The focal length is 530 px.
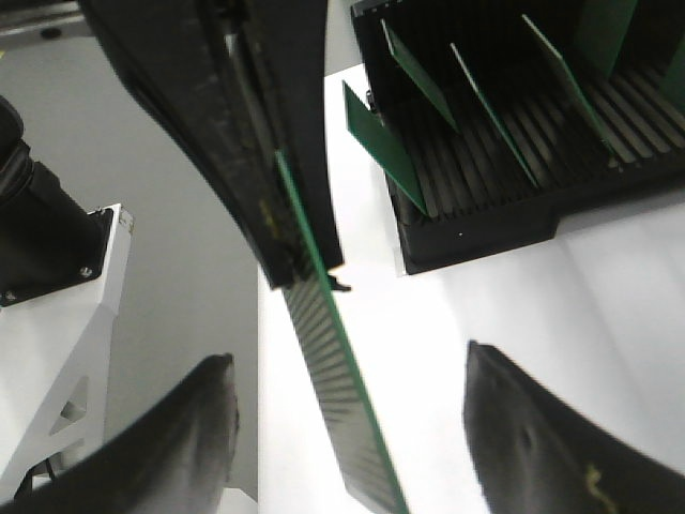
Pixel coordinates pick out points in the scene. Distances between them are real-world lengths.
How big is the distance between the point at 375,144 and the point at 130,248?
0.905 ft

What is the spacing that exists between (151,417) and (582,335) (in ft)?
0.84

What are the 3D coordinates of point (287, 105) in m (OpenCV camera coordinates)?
(-0.011, -0.030, 0.114)

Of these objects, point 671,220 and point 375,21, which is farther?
point 375,21

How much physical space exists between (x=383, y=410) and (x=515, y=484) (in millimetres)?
210

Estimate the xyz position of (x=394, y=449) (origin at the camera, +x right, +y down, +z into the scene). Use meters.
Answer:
(0.029, 0.107, 0.277)

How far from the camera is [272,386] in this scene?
323 millimetres

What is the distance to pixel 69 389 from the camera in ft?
1.40

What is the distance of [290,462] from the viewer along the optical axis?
0.951ft

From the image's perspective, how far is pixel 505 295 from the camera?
313mm

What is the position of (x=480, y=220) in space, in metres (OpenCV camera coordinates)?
(0.084, -0.015, 0.316)

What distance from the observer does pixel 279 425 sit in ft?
1.00

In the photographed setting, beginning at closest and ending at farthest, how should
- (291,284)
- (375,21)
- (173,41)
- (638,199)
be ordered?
(173,41) → (291,284) → (638,199) → (375,21)

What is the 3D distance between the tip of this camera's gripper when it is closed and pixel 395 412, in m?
0.18

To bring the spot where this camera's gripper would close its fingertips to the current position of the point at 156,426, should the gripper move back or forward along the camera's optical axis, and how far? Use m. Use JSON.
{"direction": "back", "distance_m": 0.033}

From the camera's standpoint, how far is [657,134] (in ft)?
1.03

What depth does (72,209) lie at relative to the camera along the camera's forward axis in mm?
432

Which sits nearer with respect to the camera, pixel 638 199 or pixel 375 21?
pixel 638 199

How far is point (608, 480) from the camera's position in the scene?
66mm

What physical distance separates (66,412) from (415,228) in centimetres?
33.4

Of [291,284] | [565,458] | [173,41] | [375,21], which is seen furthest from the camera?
[375,21]

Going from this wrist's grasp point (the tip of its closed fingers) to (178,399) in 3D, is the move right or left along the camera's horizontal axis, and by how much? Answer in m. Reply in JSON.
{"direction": "left", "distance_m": 0.031}

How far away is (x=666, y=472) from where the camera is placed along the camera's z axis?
0.221 ft

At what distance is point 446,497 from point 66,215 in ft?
1.14

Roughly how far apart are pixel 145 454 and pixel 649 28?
428mm

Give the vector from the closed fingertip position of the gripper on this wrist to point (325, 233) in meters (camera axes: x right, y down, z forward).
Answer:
(-0.006, -0.034, 0.002)

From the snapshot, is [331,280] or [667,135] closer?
[331,280]
